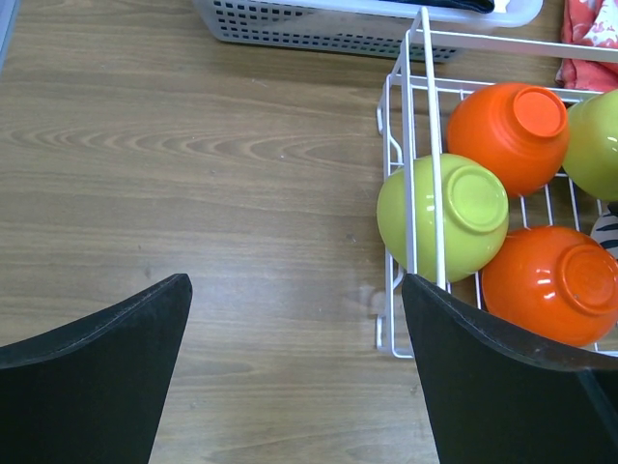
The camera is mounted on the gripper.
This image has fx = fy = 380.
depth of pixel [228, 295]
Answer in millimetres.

347 millimetres

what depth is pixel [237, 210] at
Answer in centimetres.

36.7 centimetres

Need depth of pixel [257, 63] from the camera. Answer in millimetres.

410 millimetres

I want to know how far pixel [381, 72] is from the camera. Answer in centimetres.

42.5 centimetres

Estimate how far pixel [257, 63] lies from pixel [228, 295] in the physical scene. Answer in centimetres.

25.1 centimetres

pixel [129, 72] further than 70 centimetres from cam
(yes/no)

no

